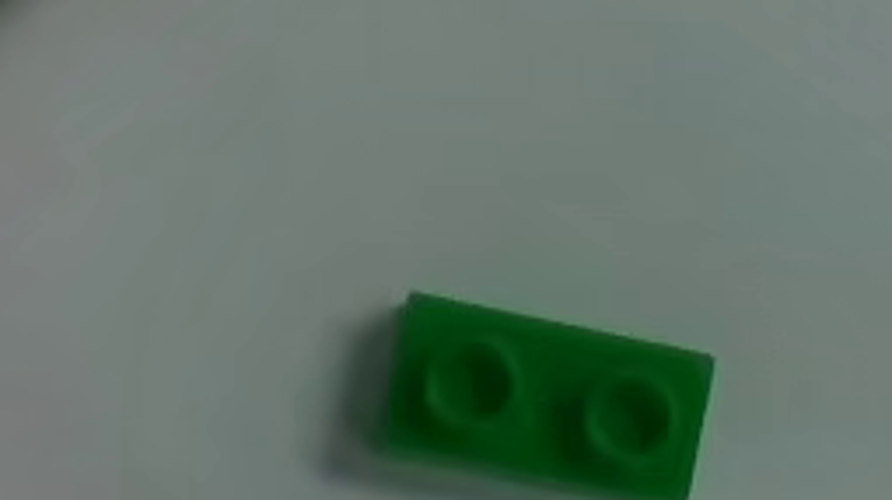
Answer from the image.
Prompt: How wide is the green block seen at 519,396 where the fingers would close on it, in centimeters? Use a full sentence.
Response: The physical width of the green block seen at 519,396 comes out to 1.5 cm.

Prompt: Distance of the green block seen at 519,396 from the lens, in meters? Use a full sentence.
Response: Relative to the camera, the green block seen at 519,396 sits at a depth of 0.204 m.

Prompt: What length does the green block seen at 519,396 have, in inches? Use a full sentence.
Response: Judging from the image, the green block seen at 519,396 is about 1.2 in long.

